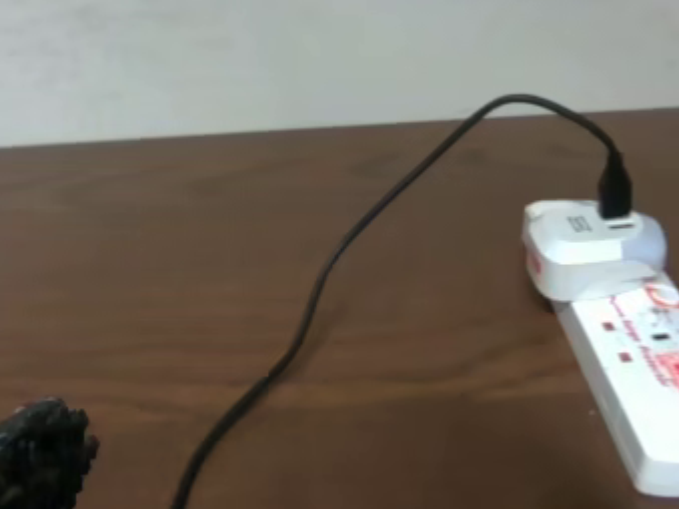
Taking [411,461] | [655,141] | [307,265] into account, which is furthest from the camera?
[655,141]

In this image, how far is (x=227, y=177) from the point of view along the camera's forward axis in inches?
21.61

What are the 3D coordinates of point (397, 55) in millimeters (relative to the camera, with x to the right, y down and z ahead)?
(54, -182, 581)

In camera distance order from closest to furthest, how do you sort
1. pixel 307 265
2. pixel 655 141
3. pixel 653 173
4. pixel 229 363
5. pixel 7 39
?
pixel 229 363, pixel 307 265, pixel 653 173, pixel 655 141, pixel 7 39

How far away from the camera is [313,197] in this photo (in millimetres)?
509

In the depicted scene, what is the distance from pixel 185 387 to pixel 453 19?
0.39 m

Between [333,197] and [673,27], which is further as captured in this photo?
[673,27]

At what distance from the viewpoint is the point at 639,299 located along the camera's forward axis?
332mm

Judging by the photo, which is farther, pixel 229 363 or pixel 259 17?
pixel 259 17

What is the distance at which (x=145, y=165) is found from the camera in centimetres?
58.6

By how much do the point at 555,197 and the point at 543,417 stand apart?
0.704 feet

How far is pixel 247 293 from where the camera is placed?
1.360ft

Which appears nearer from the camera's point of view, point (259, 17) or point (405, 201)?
point (405, 201)

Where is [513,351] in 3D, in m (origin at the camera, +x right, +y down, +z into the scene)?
(0.094, 0.052, 0.346)

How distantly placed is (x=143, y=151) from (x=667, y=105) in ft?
1.65

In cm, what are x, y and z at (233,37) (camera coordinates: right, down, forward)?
(-9.3, -19.3, 57.4)

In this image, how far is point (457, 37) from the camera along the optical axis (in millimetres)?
571

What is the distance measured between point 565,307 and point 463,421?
0.09 m

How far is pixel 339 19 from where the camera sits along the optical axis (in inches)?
22.18

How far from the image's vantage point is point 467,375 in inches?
13.17

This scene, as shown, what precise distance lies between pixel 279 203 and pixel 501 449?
273 millimetres

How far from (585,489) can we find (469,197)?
257 mm

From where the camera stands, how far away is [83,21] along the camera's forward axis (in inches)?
22.38
